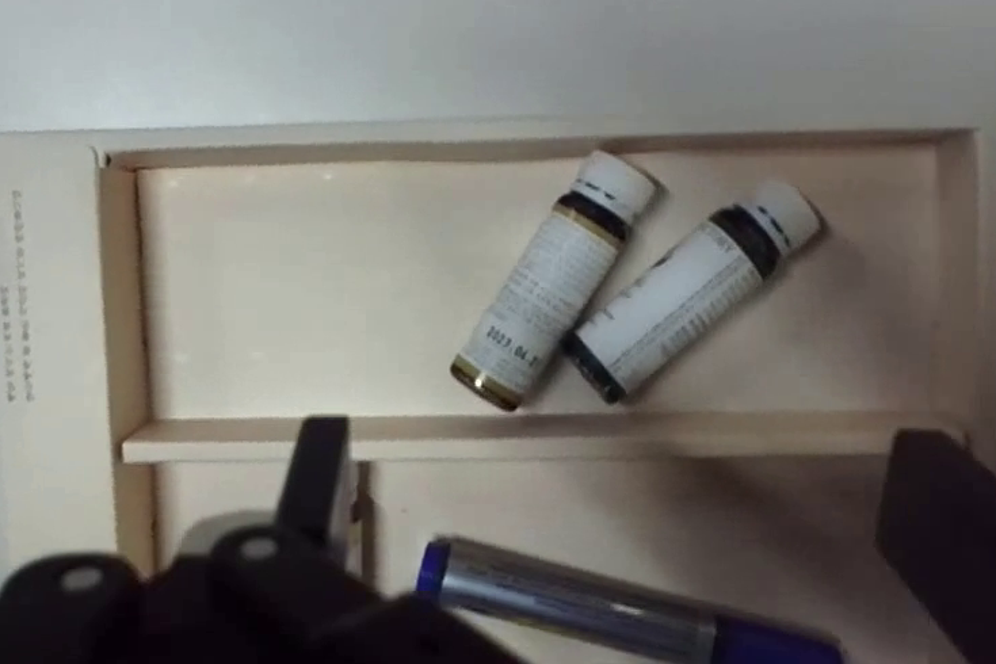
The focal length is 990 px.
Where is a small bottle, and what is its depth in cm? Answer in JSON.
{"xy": [567, 262], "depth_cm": 28.0}
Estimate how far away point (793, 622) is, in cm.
30.5
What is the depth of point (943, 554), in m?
0.14
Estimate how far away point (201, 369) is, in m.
0.31
